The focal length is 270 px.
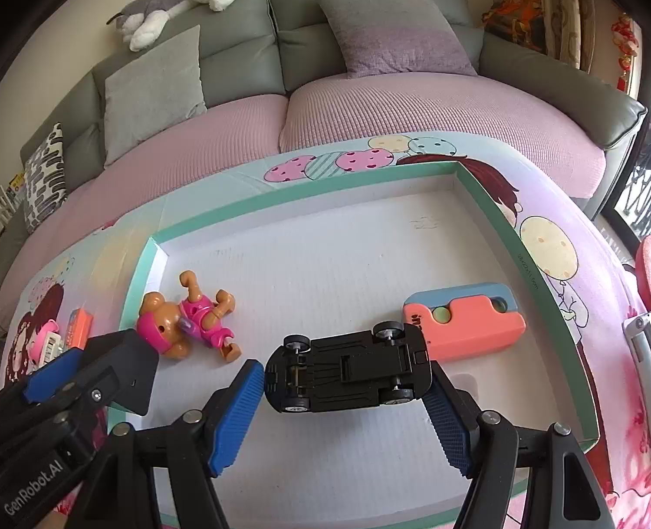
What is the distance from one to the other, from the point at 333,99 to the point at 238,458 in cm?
56.0

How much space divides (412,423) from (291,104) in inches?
27.29

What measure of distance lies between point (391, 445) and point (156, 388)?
0.17 metres

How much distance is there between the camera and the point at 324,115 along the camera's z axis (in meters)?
0.42

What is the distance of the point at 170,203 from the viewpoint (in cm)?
31.4

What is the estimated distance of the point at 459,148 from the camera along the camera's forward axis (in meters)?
0.27

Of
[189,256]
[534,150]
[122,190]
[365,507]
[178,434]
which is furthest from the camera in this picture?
[122,190]

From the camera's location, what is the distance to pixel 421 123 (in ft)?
1.19

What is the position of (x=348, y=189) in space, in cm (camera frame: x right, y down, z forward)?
(1.8, -6.2, 21.5)

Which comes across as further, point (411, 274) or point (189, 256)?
point (189, 256)

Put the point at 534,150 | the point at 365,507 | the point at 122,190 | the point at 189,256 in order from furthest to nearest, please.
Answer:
1. the point at 122,190
2. the point at 534,150
3. the point at 189,256
4. the point at 365,507

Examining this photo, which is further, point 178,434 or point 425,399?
point 425,399

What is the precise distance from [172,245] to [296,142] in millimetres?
277

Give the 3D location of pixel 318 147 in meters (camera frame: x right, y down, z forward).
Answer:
(-0.011, -0.153, 0.324)

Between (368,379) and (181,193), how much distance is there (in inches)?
13.60

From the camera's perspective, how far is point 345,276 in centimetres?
18.1

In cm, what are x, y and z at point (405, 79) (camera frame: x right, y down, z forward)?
(18.2, -45.6, 51.4)

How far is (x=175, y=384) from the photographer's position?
0.15 m

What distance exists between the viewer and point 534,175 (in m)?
0.23

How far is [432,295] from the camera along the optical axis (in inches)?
5.53

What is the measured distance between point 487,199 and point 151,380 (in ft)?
0.83

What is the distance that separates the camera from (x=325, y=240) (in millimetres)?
205

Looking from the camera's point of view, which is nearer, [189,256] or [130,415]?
[130,415]
